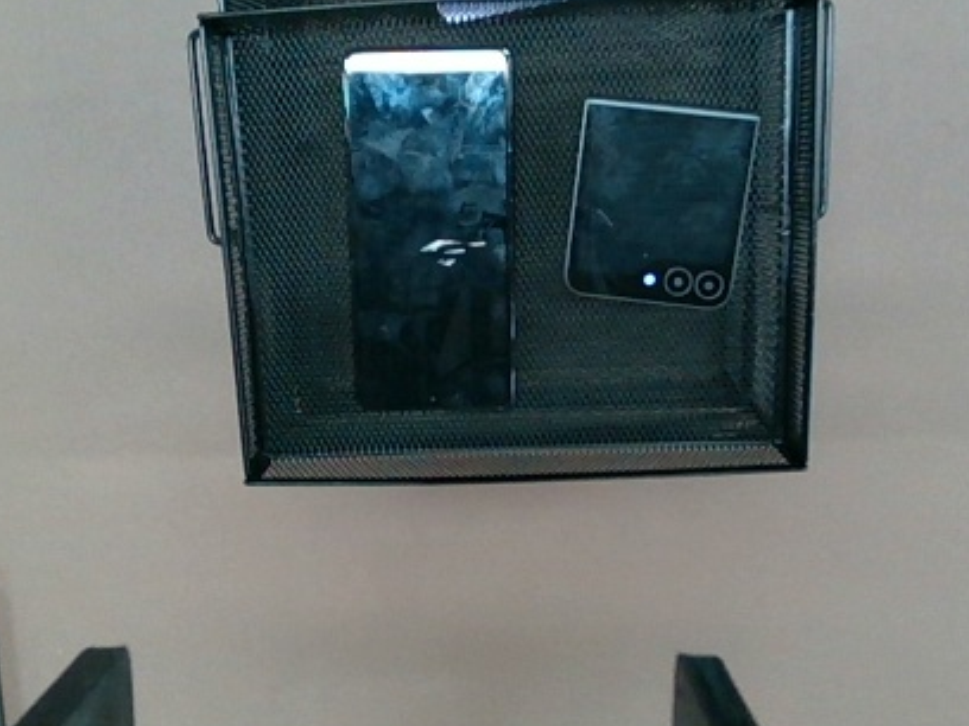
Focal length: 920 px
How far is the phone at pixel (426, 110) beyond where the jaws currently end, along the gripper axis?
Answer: Approx. 9.3 inches.
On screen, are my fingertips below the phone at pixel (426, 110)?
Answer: Yes.
